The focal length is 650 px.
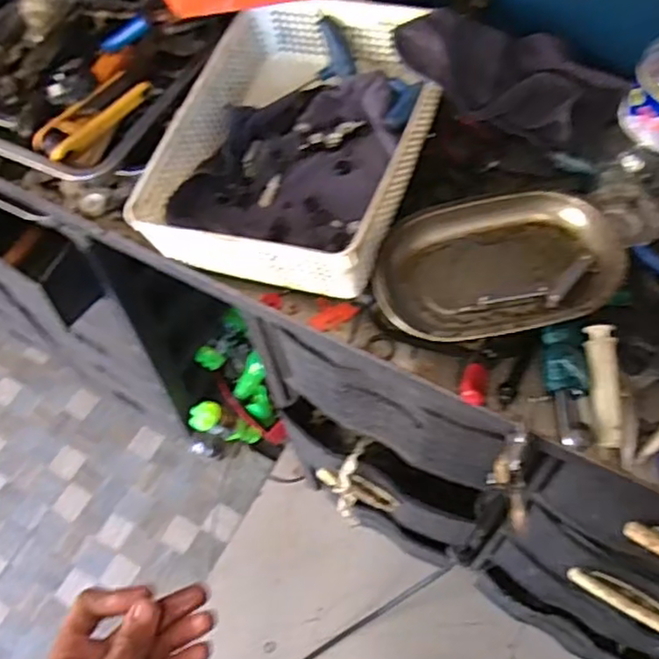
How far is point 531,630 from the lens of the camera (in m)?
1.243

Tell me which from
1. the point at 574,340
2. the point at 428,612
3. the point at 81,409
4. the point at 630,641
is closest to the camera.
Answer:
the point at 574,340

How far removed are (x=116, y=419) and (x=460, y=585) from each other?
832 millimetres

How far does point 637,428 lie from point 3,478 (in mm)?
1388

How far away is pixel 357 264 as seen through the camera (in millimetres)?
588

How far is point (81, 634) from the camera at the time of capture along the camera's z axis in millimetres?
443

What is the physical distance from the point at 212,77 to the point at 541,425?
49.6cm

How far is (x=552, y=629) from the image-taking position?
1.128 m

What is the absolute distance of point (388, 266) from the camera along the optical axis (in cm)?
63.2

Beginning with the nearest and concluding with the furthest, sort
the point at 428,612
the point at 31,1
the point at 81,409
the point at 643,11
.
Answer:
1. the point at 643,11
2. the point at 31,1
3. the point at 428,612
4. the point at 81,409

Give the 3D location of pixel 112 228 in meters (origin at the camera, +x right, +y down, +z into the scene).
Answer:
(-0.237, -0.110, 0.711)

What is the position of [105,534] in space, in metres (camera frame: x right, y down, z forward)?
(-0.484, 0.444, 1.411)

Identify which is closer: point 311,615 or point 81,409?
point 311,615

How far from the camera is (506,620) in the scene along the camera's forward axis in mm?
1259

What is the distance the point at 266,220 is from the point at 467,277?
220mm

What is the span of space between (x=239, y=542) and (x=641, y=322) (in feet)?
3.349

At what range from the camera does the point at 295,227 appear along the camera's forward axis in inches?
26.73

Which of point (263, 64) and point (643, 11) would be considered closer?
point (643, 11)

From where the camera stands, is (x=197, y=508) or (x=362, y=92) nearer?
(x=362, y=92)

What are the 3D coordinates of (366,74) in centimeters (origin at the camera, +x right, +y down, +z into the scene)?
(4.2, -28.9, 74.2)

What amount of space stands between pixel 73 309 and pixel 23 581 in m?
0.740

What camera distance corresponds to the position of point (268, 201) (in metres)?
0.708

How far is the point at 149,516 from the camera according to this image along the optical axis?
1.425m
